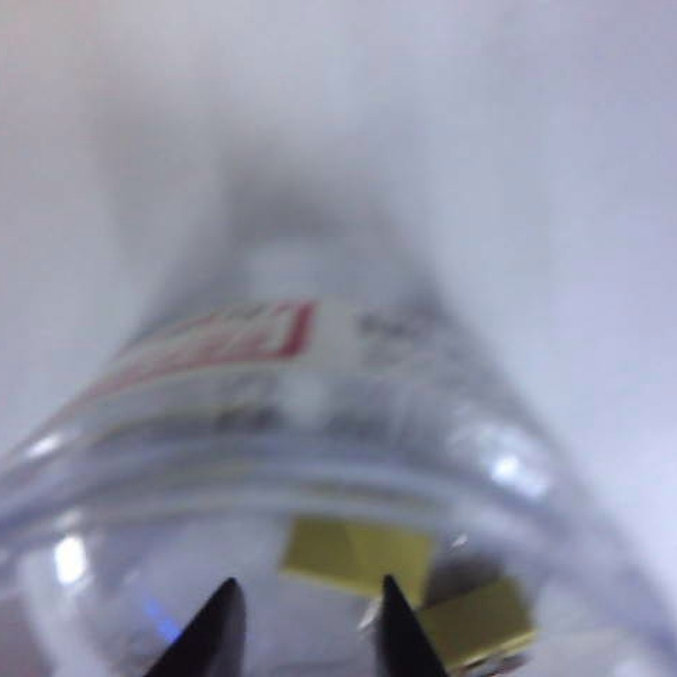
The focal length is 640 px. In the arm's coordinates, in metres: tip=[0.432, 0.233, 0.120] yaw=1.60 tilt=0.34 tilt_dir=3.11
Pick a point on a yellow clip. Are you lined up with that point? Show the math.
Yellow clip: at (342, 553)
Where the gripper would land: (327, 510)
Gap right in the image: about 0.003 m
Gap up in the image: about -0.007 m
Image right, in the arm's axes = (cos(yaw), sin(yaw)) = (cos(1.60), sin(1.60)) = (-0.029, 1.000)
Image up, in the arm's axes = (-sin(yaw), cos(yaw)) = (-1.000, -0.029)
Move = gap right * image right + gap up * image up = 0.003 * (-0.029, 1.000) + (-0.007) * (-1.000, -0.029) = (0.007, 0.003) m
Goal = tip + move = (0.432, 0.233) + (0.007, 0.003) = (0.439, 0.236) m
Length of the move = sqrt(0.007^2 + 0.003^2) = 0.008 m
Lined up (within 0.02 m)? 0.008 < 0.02, so yes
